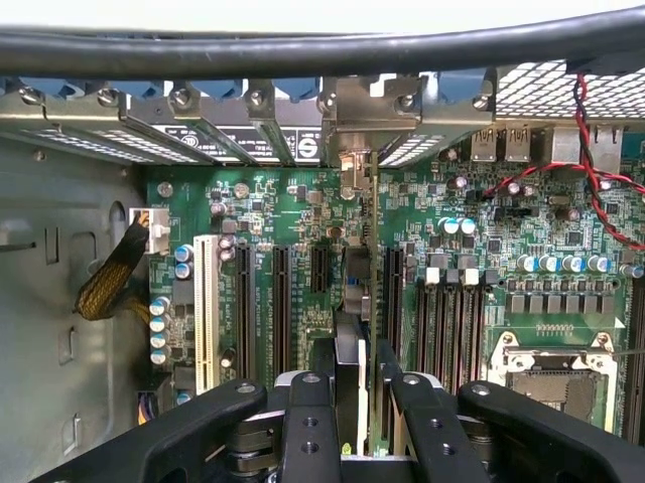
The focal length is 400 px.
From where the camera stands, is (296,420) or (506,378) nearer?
(296,420)

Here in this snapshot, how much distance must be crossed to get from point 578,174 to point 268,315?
177 millimetres

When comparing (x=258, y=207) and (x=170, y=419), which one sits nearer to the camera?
(x=170, y=419)

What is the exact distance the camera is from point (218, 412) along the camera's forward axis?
92mm

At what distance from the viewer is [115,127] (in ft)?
0.378

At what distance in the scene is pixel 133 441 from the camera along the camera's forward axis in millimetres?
80

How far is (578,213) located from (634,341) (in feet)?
0.273

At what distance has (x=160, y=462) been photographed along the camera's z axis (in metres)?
0.077

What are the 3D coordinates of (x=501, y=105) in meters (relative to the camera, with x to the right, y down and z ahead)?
(0.075, -0.059, 0.164)

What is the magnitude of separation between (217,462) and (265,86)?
0.096 meters

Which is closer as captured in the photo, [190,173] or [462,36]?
[462,36]

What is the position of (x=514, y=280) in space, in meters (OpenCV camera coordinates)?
(0.108, 0.019, 0.222)

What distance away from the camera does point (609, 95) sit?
145 millimetres

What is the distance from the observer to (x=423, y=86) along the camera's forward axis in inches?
4.20

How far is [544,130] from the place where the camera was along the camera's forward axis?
0.195m

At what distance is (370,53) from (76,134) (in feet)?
0.334

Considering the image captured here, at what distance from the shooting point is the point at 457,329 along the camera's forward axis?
22.2cm

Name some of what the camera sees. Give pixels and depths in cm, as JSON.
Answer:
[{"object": "processor socket", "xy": [548, 371], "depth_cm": 22.5}, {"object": "gpu", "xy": [354, 332], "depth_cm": 14.7}, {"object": "motherboard", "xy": [282, 215], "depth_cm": 22.0}]
